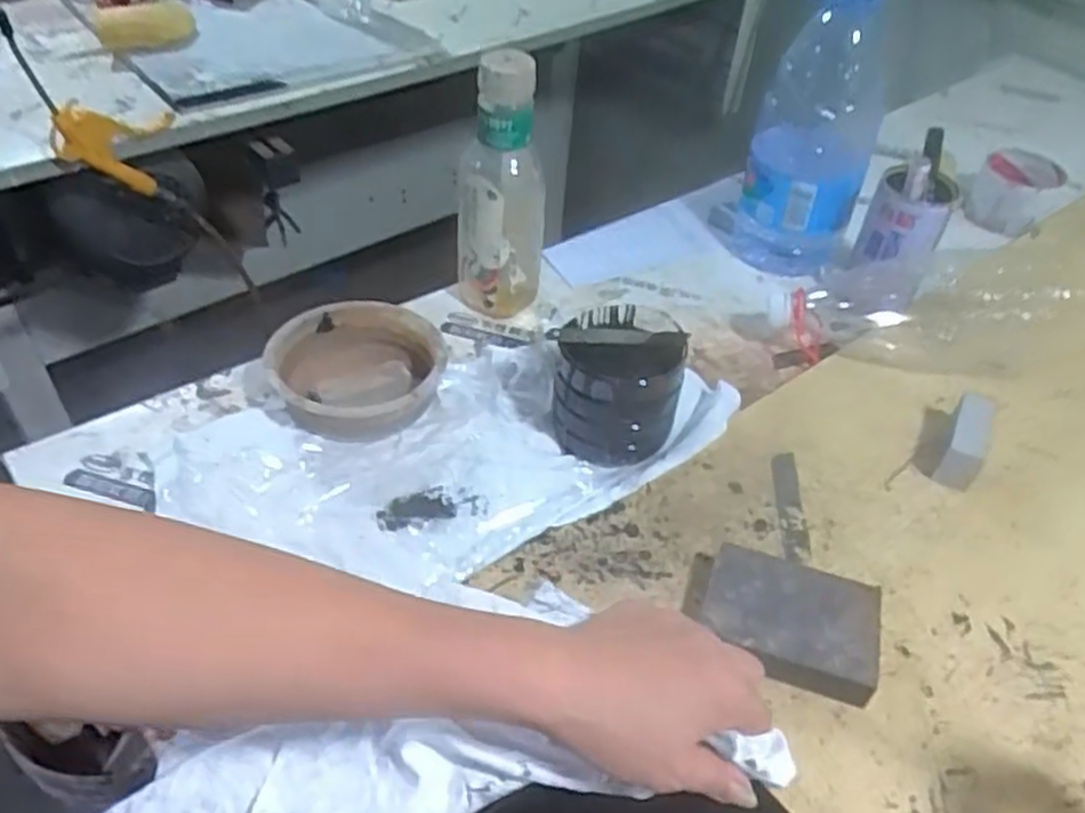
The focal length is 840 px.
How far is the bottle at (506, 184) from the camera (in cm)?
65.5
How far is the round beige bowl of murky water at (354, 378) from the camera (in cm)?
62.1
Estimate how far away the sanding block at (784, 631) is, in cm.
49.3
